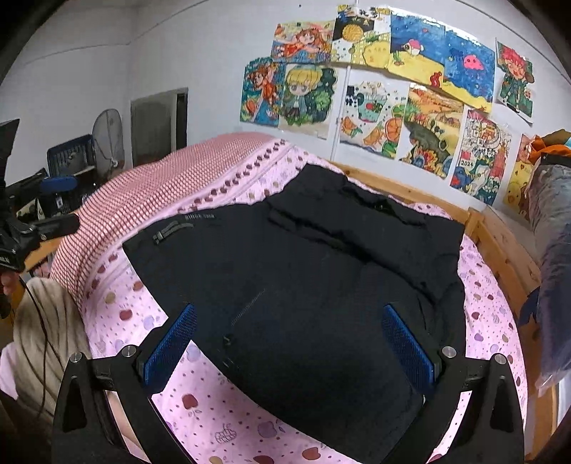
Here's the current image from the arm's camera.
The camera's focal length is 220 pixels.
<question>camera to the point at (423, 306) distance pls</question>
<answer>28.3cm</answer>
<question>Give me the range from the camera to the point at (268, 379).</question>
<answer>17.4cm</answer>
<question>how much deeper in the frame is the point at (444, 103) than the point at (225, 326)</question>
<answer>38.8cm</answer>
